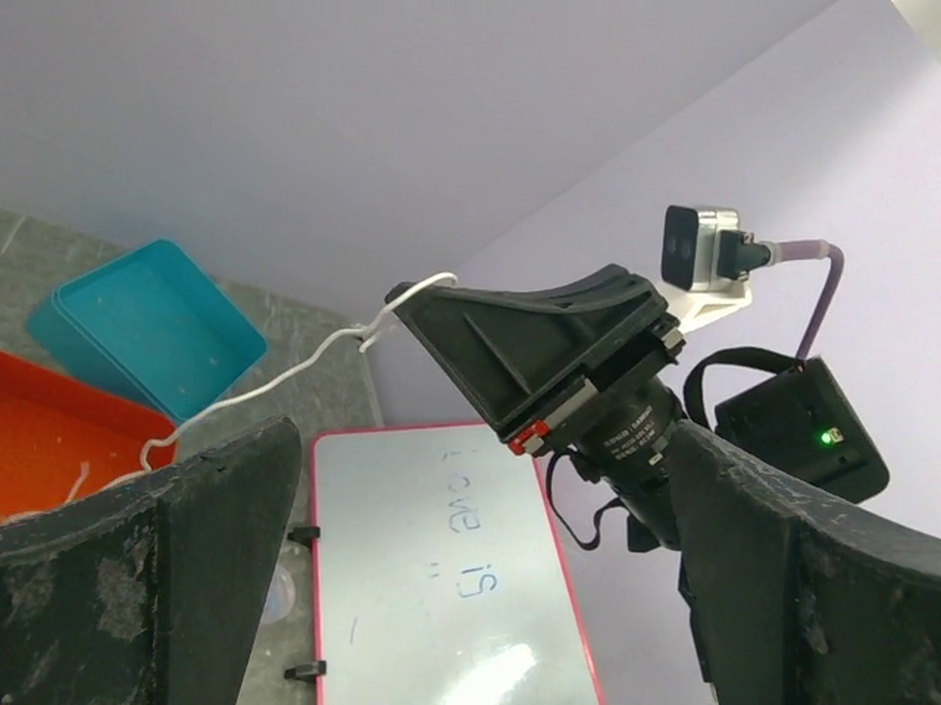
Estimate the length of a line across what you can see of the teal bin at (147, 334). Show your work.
Actual span ≈ 19.4 cm
Edges: (89, 273), (211, 402)
Span in pixels = √((211 − 89)² + (402 − 273)²) = 178 px
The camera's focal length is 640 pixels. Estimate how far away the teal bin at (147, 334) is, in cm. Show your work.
Distance from the camera = focal length × actual span ÷ span in pixels = 640 × 19.4 ÷ 178 = 69.8 cm
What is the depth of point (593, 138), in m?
0.89
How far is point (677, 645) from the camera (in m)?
0.75
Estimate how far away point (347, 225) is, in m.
0.87
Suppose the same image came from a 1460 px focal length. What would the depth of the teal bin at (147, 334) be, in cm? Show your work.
Distance from the camera = focal length × actual span ÷ span in pixels = 1460 × 19.4 ÷ 178 = 159.1 cm
